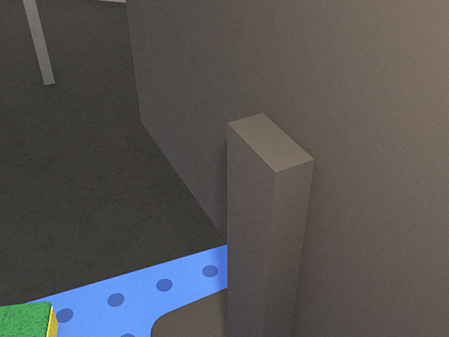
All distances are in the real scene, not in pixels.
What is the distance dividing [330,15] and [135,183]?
5.162 feet

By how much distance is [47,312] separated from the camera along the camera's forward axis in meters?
0.475

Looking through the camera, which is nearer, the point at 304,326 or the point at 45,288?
the point at 304,326

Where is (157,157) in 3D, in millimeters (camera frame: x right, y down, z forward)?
(-257, -42, 1870)

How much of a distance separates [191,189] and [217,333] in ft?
0.480

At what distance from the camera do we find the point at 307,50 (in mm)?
246

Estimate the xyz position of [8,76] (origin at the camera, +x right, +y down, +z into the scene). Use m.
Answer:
(-1.070, -0.456, 2.411)

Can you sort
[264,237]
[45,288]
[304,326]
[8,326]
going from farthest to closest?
[45,288]
[8,326]
[304,326]
[264,237]

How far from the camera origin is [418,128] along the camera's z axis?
0.193m

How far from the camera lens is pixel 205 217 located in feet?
5.265

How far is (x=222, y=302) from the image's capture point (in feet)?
1.697

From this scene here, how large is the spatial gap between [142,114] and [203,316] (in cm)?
24.7

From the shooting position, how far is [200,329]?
0.492 m

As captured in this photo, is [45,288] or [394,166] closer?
[394,166]

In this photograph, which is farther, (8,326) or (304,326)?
(8,326)

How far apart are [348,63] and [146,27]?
0.301m

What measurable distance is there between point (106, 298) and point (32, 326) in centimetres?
9.0

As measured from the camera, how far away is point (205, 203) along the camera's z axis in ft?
1.532

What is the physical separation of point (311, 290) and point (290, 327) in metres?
0.058

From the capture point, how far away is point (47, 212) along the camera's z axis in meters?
1.629

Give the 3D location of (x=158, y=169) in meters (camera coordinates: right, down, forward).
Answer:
(-0.246, 0.004, 1.811)

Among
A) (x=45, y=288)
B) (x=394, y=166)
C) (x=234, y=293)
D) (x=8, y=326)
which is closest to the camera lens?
(x=394, y=166)

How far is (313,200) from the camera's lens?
11.11 inches
